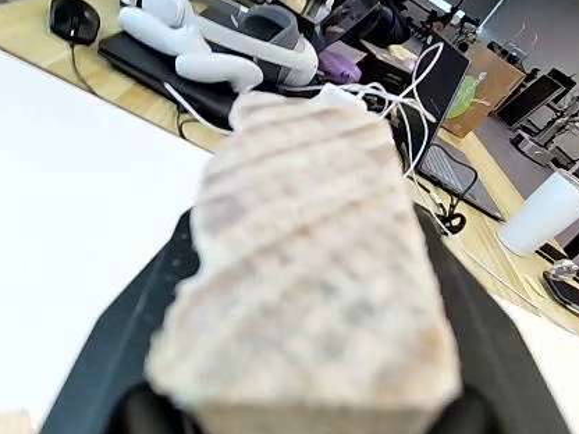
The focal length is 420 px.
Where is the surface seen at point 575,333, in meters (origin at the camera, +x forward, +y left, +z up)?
(0.692, -0.469, -0.190)

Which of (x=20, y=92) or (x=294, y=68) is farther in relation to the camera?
(x=294, y=68)

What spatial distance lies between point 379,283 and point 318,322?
0.012m

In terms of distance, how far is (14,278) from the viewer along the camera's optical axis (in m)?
0.283

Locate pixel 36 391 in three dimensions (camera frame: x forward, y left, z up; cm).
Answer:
(24.7, 13.8, -9.5)

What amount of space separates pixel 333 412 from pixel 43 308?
0.900 feet

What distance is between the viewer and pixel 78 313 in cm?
28.9

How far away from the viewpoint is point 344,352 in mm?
61

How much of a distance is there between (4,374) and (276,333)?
247 millimetres

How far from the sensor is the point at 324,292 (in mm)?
67

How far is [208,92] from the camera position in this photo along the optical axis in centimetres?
56.8

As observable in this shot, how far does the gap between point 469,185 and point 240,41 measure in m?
0.646

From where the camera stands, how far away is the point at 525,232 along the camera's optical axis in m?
0.805

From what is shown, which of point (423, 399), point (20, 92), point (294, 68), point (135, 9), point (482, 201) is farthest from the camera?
point (482, 201)

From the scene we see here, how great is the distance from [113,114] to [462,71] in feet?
2.040

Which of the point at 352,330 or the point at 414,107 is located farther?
the point at 414,107

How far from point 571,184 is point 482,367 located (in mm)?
845

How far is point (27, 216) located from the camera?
318 millimetres

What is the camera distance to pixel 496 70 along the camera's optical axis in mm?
1245

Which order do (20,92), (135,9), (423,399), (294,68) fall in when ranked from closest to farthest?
1. (423,399)
2. (20,92)
3. (135,9)
4. (294,68)

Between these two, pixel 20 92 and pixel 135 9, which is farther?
pixel 135 9

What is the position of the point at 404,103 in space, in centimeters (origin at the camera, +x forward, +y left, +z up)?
(69.7, -19.6, 19.4)

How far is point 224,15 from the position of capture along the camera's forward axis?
74.6 cm
